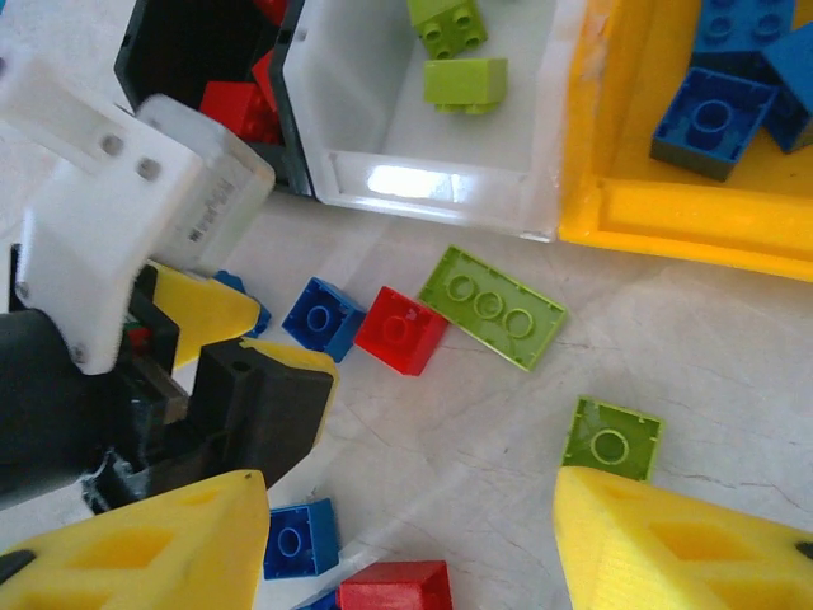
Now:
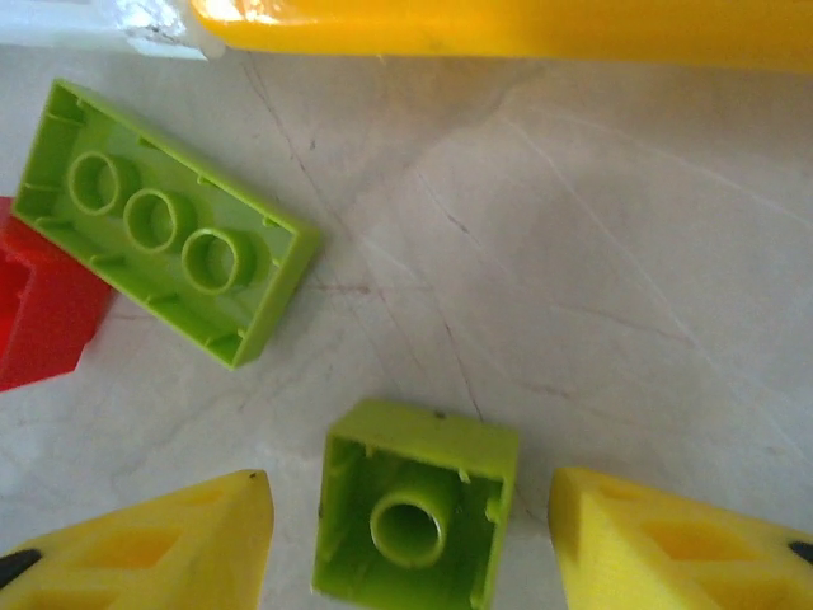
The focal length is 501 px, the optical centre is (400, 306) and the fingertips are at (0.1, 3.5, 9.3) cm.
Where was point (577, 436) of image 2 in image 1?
[692, 428]
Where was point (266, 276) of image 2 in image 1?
[540, 333]
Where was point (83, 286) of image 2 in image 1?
[439, 332]
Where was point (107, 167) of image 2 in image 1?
[468, 281]
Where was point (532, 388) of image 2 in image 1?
[669, 401]
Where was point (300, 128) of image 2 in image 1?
[562, 271]
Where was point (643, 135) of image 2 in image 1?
[729, 292]
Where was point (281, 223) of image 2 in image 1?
[559, 308]
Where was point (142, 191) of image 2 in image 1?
[488, 292]
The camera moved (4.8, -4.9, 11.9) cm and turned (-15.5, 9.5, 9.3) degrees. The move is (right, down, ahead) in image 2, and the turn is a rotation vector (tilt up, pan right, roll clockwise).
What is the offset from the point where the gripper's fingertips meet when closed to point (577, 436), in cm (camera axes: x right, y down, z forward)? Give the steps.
Same point in image 1: (692, 428)
Lens distortion: small
With the camera's turn undone = (692, 428) rotated by (15.5, -9.5, -9.3) degrees = (590, 249)
Disparity in y = 249 − 436 = -187 px
Pixels from centre = 249 − 306 = -57 px
Depth = (focal length × move down − pixels from centre × move ahead) / disparity = (501 × (-4.9) − (-57) × 11.9) / (-187) = (-2454.9 − (-678.3)) / (-187) = -1776.6 / (-187) = 9.5 cm
Right of the camera = (x − centre x) × depth / focal length = (577 − 400) × 9.5 / 501 = 3.4 cm
Down from the camera = (y − centre y) × depth / focal length = (436 − 306) × 9.5 / 501 = 2.5 cm
Offset = (right, down, depth) − fingertips = (3.4, 2.5, 9.5) − (0.1, 3.5, 9.3) = (3.3, -1.0, 0.2) cm
If I closed now, would that point be between the fingertips? maybe
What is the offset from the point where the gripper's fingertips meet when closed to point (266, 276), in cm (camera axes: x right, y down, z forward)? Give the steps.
Same point in image 1: (540, 333)
Lens distortion: small
With the camera's turn undone = (540, 333) rotated by (15.5, -9.5, -9.3) degrees = (448, 181)
Disparity in x = 448 − 266 = 182 px
Pixels from centre = 448 − 400 = 48 px
Depth = (focal length × move right − pixels from centre × move ahead) / disparity = (501 × 4.8 − 48 × 11.9) / 182 = (2404.8 − 571.2) / 182 = 1833.6 / 182 = 10.1 cm
Right of the camera = (x − centre x) × depth / focal length = (266 − 400) × 10.1 / 501 = -2.7 cm
Down from the camera = (y − centre y) × depth / focal length = (276 − 306) × 10.1 / 501 = -0.6 cm
Offset = (right, down, depth) − fingertips = (-2.7, -0.6, 10.1) − (0.1, 3.5, 9.3) = (-2.8, -4.1, 0.8) cm
If I closed now, would that point be between the fingertips? no
